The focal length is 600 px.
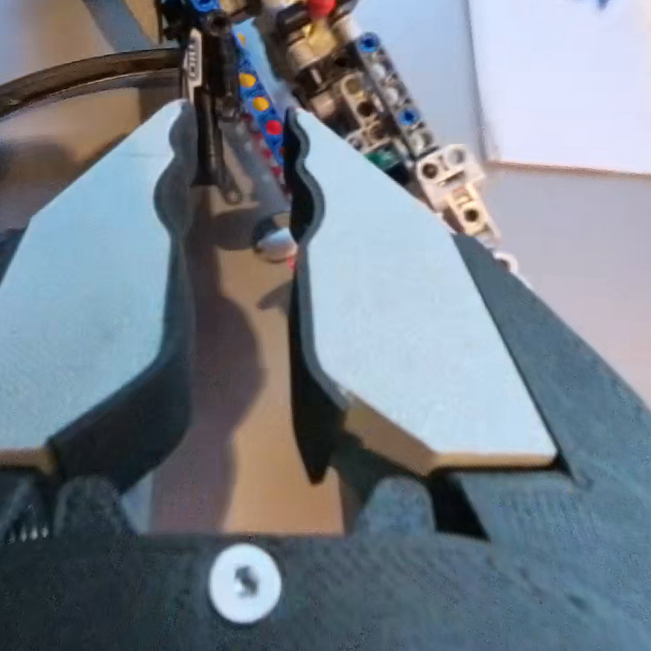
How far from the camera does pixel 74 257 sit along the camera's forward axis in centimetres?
8.5

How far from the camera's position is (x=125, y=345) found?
0.076m

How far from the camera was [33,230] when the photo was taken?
88 mm

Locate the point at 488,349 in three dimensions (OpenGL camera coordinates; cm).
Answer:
(2.0, -0.1, -8.3)

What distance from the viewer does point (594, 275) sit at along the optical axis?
330 millimetres

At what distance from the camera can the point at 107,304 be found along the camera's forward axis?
0.262 feet

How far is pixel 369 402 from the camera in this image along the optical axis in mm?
75

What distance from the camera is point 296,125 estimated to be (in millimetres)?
118

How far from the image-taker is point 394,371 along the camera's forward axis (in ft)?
0.257

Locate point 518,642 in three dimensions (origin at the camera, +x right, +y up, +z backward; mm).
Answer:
(14, -23, -57)

